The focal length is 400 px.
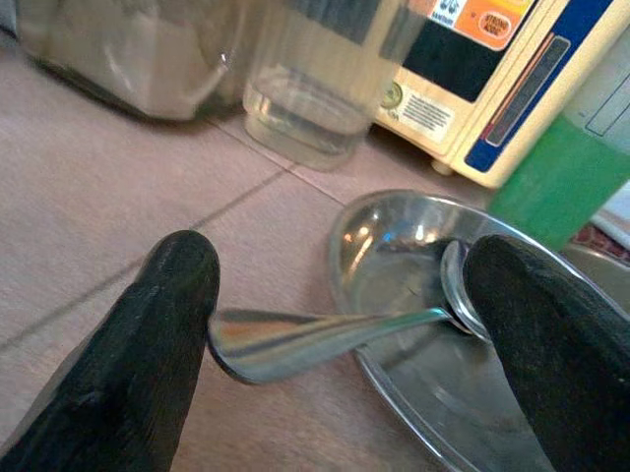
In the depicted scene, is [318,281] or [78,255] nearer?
[78,255]

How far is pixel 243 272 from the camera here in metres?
0.17

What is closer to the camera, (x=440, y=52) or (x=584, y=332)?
(x=584, y=332)

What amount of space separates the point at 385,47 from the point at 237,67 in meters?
0.09

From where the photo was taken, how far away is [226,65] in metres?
0.23

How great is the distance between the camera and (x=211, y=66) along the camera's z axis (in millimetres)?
217

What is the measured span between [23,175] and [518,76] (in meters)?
0.27

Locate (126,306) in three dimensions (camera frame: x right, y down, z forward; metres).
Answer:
(-0.032, 0.012, 0.068)

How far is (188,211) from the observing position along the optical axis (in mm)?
184

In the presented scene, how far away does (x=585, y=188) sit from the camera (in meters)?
0.25

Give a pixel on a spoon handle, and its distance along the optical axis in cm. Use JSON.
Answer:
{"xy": [315, 333], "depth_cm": 11.1}

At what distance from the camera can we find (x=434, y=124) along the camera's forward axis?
0.898 ft

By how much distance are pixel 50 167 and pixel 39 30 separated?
3.80 inches

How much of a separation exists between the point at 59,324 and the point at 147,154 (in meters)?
0.10

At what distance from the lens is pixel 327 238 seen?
0.21 meters

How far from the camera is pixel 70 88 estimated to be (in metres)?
0.22

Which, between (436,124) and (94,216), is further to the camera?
(436,124)

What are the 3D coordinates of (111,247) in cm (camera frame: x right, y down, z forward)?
(-7.9, 0.4, 15.4)
